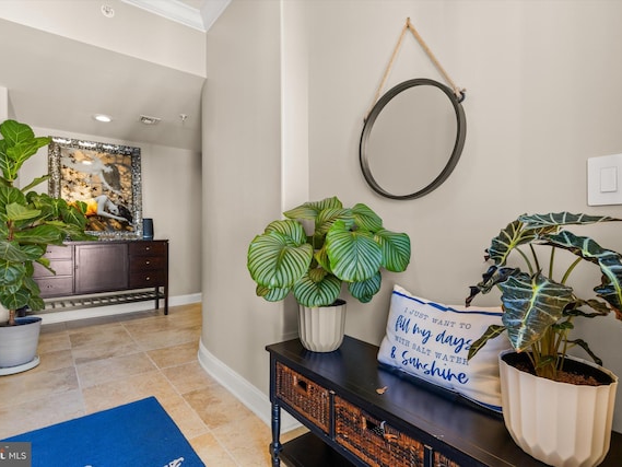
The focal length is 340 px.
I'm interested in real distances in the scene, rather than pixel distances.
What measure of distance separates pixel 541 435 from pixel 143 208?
15.4ft

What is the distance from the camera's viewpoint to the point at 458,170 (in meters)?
1.28

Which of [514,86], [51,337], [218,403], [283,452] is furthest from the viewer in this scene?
[51,337]

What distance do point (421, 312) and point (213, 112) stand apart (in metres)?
2.16

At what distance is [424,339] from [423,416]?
27 centimetres

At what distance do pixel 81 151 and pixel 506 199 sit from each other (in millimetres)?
4525

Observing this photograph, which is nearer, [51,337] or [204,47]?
[204,47]

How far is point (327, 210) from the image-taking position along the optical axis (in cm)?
140

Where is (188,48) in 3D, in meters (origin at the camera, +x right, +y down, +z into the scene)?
(-0.96, -1.44, 2.63)

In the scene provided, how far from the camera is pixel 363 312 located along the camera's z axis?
5.37ft

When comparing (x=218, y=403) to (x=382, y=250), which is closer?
(x=382, y=250)

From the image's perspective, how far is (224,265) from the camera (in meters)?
2.37

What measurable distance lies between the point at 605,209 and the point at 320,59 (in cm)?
147

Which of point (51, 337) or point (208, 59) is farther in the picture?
point (51, 337)

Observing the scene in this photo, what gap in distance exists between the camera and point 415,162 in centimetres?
141

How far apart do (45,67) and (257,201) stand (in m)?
1.96

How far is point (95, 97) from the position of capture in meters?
2.98

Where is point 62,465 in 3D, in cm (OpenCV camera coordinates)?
(-114, 106, 153)

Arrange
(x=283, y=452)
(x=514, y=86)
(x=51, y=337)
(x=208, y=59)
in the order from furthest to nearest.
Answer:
(x=51, y=337)
(x=208, y=59)
(x=283, y=452)
(x=514, y=86)

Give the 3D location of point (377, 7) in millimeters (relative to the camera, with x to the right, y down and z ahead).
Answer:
(301, -1027, 1544)

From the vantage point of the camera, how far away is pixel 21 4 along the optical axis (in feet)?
6.59

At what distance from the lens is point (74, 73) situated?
101 inches

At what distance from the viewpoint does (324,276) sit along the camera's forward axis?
4.52 feet
